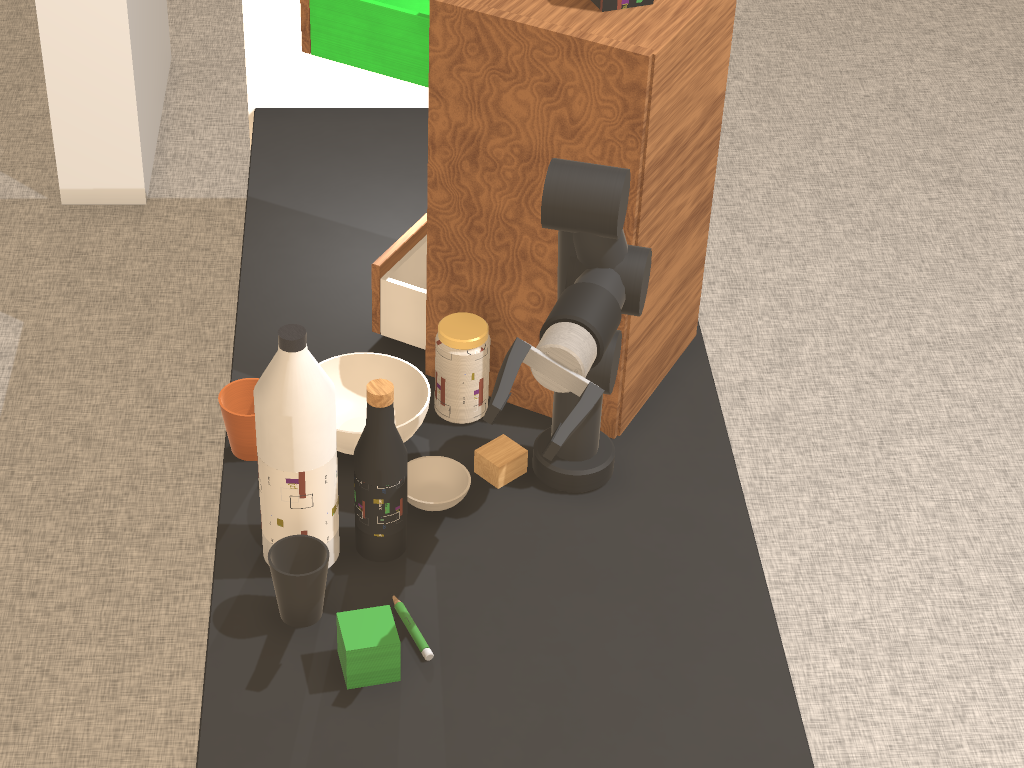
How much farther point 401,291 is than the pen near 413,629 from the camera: 0.37 meters.
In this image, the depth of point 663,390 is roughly 2.38 meters.
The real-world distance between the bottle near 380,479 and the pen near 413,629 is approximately 0.17 meters.
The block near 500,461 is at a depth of 2.20 meters.
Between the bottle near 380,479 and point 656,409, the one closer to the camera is the bottle near 380,479.
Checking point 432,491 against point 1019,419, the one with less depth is point 432,491.
